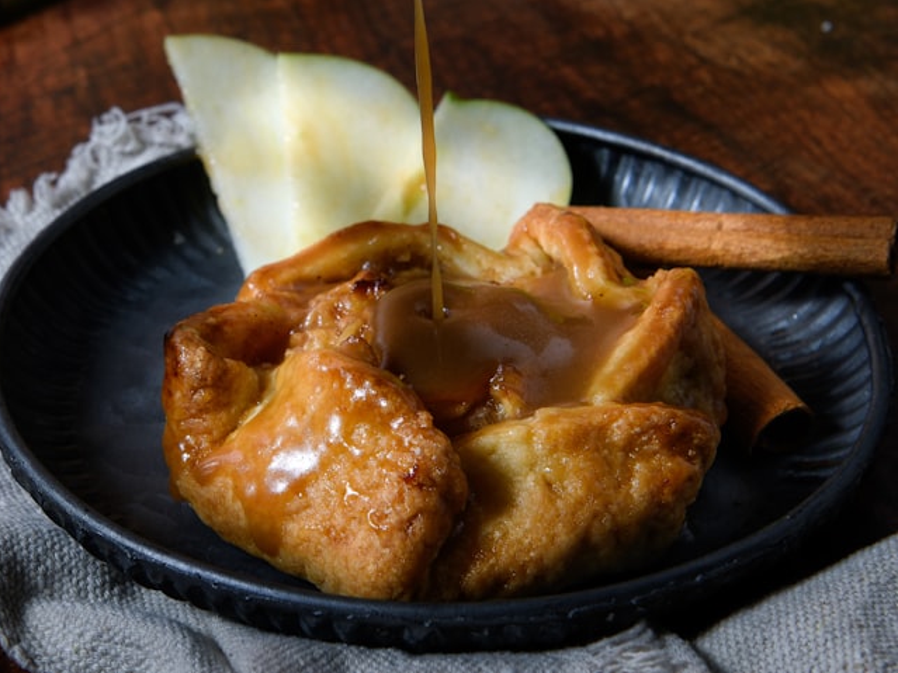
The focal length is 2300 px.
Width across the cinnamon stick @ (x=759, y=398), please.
around 1.3 centimeters
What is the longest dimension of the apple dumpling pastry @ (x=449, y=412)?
around 10.1 centimeters
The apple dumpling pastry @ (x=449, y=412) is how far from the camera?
around 41.9 centimeters
